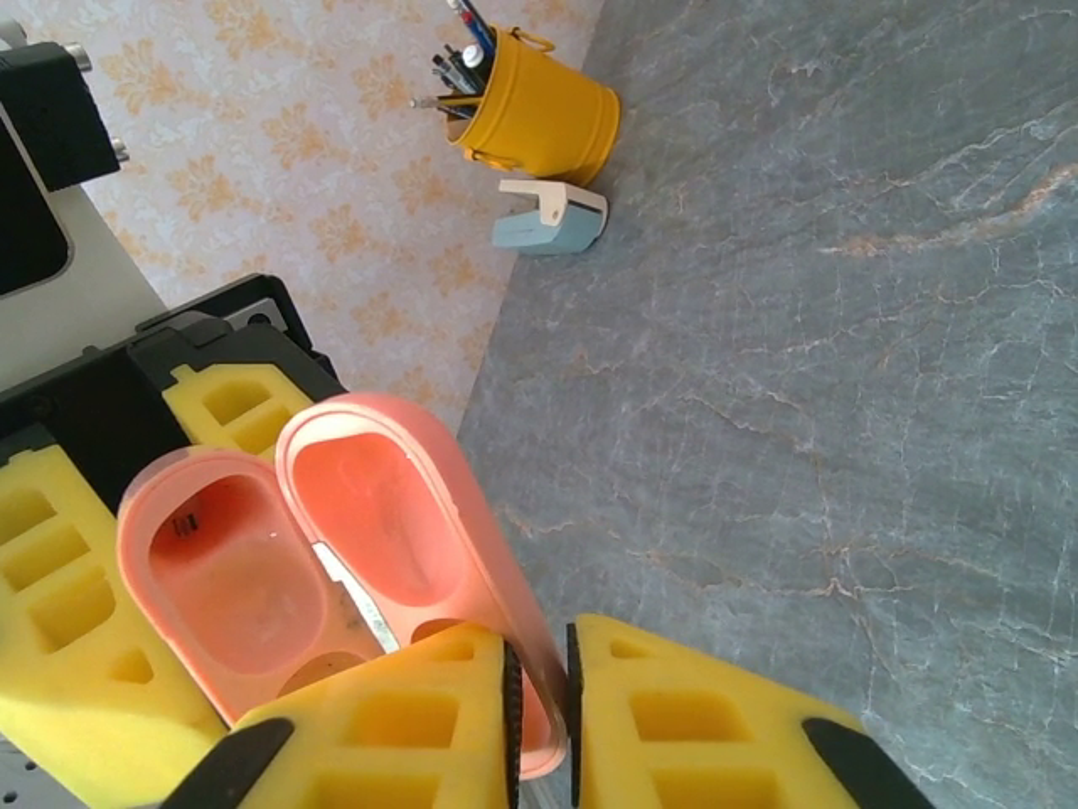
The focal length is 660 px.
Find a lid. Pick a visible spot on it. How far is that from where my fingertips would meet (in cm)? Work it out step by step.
Where the fingertips would meet: at (548, 646), depth ≈ 9.3 cm
Lid: at (379, 487), depth ≈ 8.7 cm
Ahead = object depth - fingertip depth = 8.7 - 9.3 = -0.6 cm
Right of the fingertips ≈ -2.2 cm
Down from the fingertips ≈ -2.3 cm
Straight-line distance = sqrt(ahead^2 + right^2 + down^2) = sqrt((-0.6)^2 + (-2.2)^2 + (-2.3)^2) = 3.2 cm
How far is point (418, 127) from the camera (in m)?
0.65
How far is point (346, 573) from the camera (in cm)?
9.2
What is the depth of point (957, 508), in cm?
26.0
